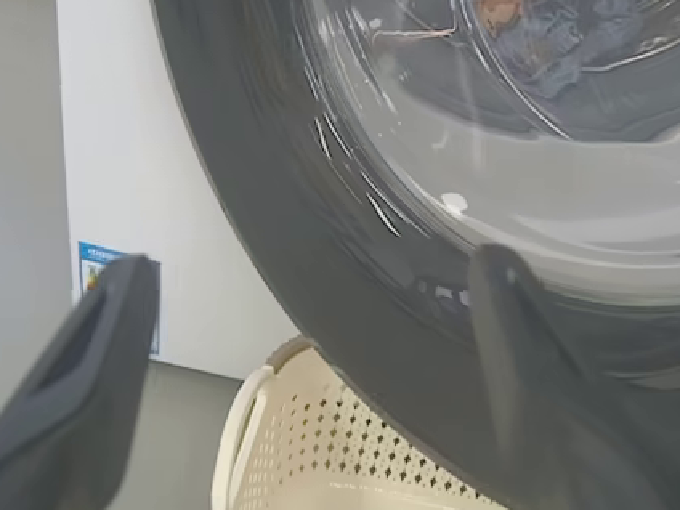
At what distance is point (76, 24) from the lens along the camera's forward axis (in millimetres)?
471

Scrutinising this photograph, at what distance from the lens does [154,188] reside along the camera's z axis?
21.38 inches

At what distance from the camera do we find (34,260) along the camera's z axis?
0.732m

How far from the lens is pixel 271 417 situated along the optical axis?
54.6 cm

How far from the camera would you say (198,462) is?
2.047 ft

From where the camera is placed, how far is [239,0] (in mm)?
410

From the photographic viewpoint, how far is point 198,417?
2.141 ft

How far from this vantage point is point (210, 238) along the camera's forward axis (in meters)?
0.563

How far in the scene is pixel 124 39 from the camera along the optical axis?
0.472 metres
